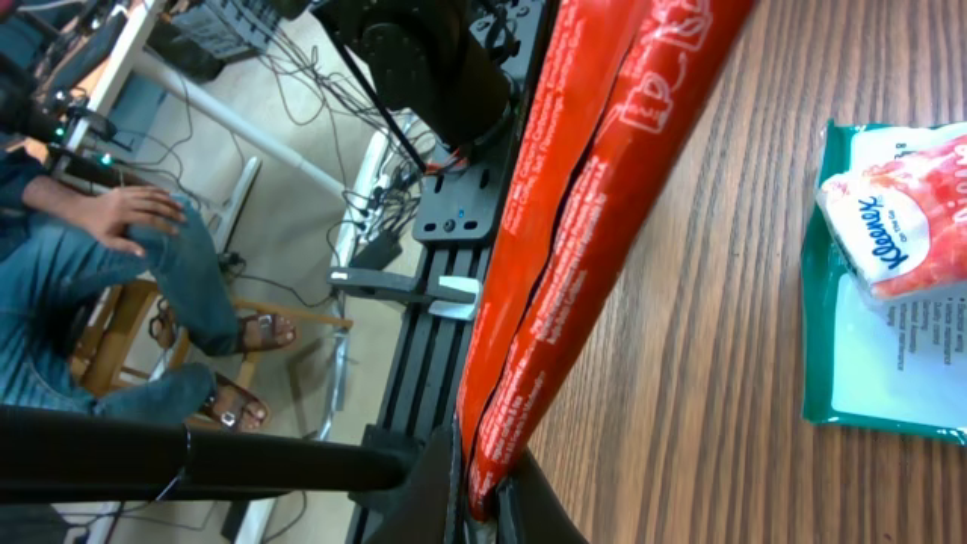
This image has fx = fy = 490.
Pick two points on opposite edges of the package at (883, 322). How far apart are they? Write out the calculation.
Real size: about 13.4 cm
Endpoints: (883, 126), (883, 429)
Size in the image = 429 - 126 = 303 px
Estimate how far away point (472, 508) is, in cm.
7.7
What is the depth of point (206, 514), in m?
1.536
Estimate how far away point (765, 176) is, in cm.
26.1
